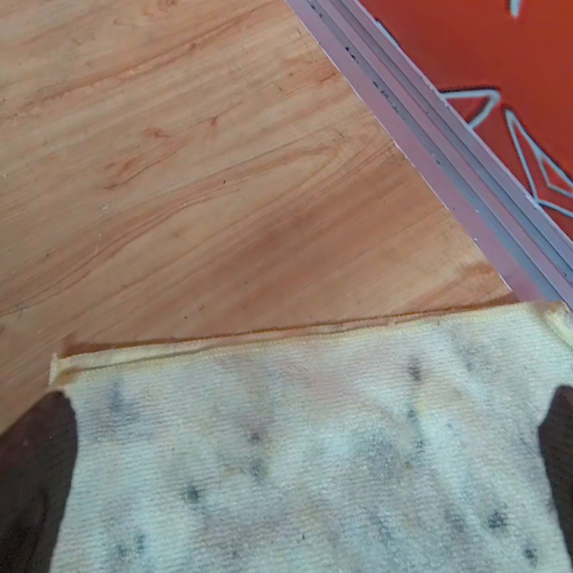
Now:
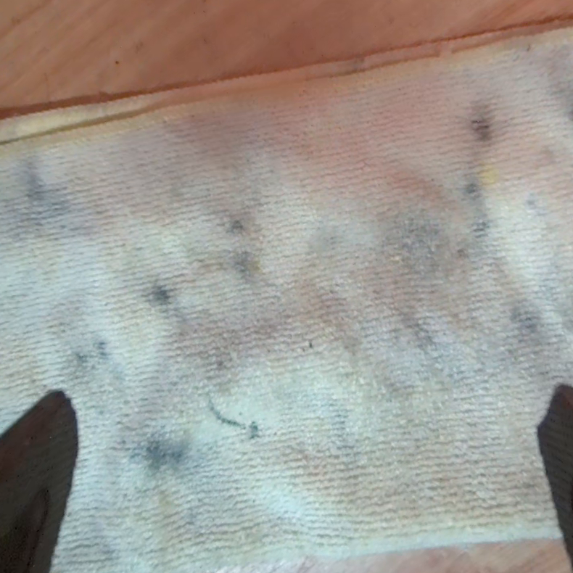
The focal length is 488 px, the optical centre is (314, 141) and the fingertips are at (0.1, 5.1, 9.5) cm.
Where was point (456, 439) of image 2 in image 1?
out of view
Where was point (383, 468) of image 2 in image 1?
out of view
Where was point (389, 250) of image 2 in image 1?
[359, 461]
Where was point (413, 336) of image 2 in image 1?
[377, 532]
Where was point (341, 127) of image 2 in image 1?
[328, 367]
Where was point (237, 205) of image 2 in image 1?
[256, 421]
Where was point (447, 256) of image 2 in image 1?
[399, 466]
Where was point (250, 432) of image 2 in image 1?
out of view
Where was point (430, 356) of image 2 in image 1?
[390, 550]
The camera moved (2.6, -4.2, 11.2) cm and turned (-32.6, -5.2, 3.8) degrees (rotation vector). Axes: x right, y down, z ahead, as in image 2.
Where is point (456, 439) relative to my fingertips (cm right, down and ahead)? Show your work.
Match in image 1: out of view, so can't triangulate
Estimated depth ≈ 16.2 cm
Right of the camera ≈ 4.7 cm
Down from the camera ≈ 9.2 cm
From the fingertips = (right, down, depth) - fingertips = (4.7, 9.2, 16.2) - (0.1, 5.1, 9.5) = (4.6, 4.1, 6.7) cm
Between the fingers? no
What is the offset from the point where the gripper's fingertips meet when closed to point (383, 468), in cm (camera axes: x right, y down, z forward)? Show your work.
Match in image 1: out of view, so can't triangulate
Estimated depth ≈ 16.3 cm
Right of the camera ≈ 2.3 cm
Down from the camera ≈ 10.2 cm
From the fingertips = (right, down, depth) - fingertips = (2.3, 10.2, 16.3) - (0.1, 5.1, 9.5) = (2.2, 5.1, 6.8) cm
Between the fingers? no
